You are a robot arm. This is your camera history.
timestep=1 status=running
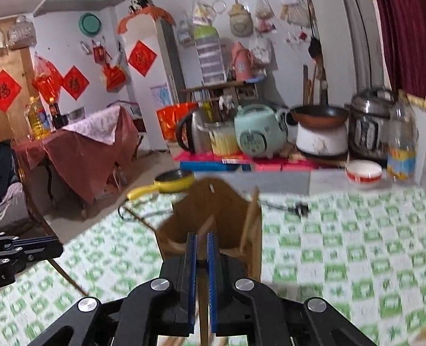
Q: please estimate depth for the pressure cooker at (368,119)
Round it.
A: About 2 feet
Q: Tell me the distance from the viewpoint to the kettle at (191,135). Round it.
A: About 4 feet
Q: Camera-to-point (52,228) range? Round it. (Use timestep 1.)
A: About 5 feet
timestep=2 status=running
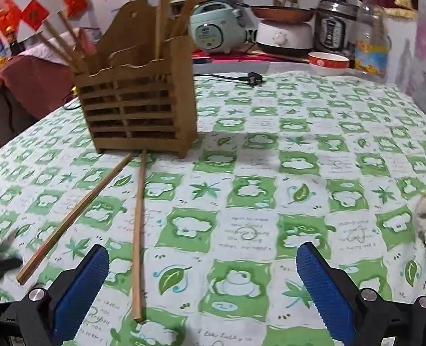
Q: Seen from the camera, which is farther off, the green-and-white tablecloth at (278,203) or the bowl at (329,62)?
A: The bowl
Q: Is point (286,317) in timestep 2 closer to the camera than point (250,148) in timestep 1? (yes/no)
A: Yes
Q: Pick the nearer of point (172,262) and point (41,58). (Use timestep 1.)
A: Point (172,262)
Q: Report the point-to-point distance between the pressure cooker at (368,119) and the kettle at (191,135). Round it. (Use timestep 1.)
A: About 3 feet
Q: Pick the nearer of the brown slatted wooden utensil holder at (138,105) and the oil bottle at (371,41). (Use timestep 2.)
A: The brown slatted wooden utensil holder
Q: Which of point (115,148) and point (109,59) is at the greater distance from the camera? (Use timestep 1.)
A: Point (109,59)
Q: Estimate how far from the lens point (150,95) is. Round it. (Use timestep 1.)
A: About 8 feet
